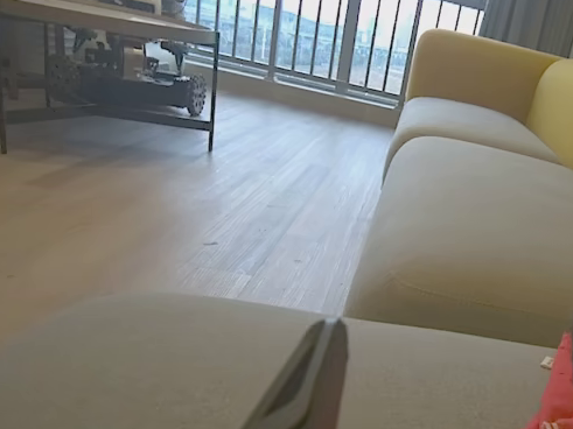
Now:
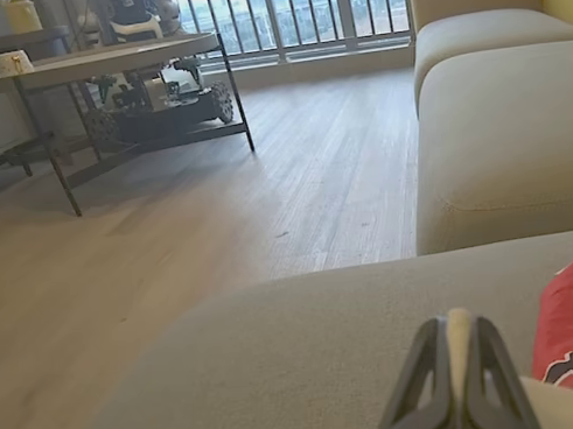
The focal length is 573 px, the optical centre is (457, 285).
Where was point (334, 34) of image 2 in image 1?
[328, 71]
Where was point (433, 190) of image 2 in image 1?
[381, 256]
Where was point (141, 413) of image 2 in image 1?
[10, 396]
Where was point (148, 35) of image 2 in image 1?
[147, 7]
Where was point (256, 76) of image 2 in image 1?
[238, 82]
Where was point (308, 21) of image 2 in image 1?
[307, 50]
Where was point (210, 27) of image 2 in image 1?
[210, 20]
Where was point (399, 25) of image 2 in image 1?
[392, 86]
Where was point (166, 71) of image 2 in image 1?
[150, 46]
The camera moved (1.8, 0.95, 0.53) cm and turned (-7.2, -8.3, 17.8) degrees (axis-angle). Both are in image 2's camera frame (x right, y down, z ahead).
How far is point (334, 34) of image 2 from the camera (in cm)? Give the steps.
In image 1: (328, 71)
Lens distortion: small
With the camera's turn undone = (328, 71) rotated by (7.2, 8.3, -17.8) degrees = (336, 33)
Parallax in x = 336 − 334 = 2 px, too small to triangulate
Estimated depth ≈ 382.4 cm
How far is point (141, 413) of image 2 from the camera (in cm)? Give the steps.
In image 1: (10, 396)
Lens distortion: too large to triangulate
Estimated depth ≈ 38.0 cm
